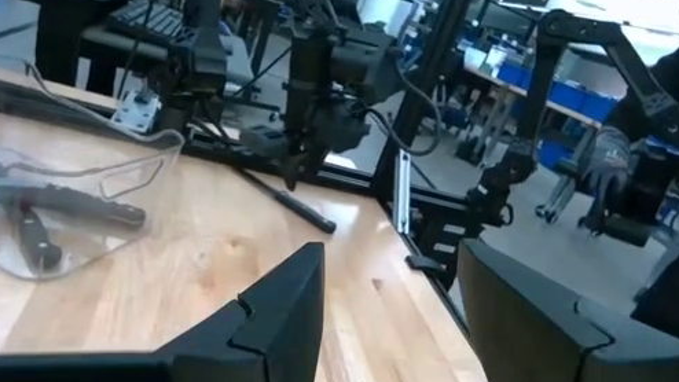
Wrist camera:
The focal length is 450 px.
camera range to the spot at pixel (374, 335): 0.450 m.
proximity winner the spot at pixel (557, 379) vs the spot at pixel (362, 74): The spot at pixel (557, 379).
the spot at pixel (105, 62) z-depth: 0.924 m.
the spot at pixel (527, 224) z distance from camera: 3.786 m.
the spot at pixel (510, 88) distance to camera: 4.463 m.
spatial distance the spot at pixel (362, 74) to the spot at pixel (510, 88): 4.425 m.
